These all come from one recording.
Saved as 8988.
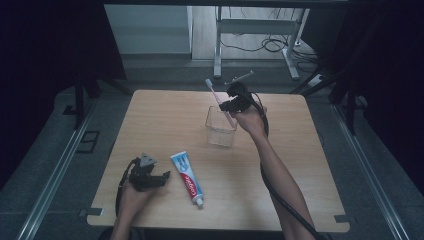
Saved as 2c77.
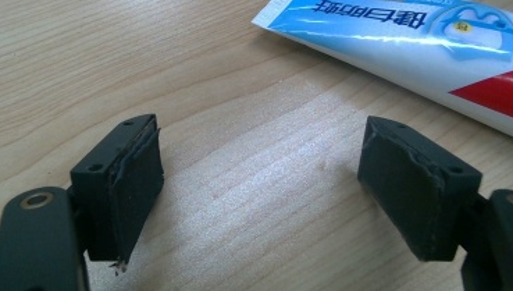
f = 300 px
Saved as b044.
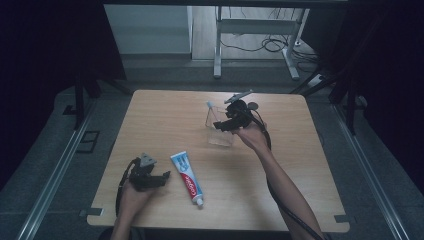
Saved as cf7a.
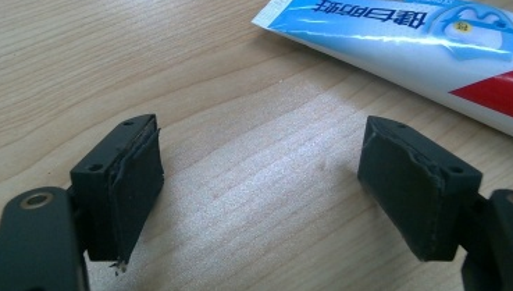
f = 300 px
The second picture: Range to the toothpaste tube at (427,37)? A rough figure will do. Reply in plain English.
108 millimetres, roughly.
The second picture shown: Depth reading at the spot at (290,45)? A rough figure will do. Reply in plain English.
134 millimetres from the camera.
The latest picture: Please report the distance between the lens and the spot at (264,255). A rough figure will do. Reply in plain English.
97 millimetres from the camera.
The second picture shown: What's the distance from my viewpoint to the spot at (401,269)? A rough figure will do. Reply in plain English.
98 millimetres.
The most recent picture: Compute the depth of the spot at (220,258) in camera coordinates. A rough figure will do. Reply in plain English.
96 millimetres or so.
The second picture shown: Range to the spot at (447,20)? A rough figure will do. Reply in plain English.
Looks like 110 millimetres.
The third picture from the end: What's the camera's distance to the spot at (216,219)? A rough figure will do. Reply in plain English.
Roughly 101 millimetres.
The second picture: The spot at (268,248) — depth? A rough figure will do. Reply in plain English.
Estimated at 98 millimetres.
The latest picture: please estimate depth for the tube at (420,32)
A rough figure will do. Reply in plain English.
Approximately 109 millimetres.
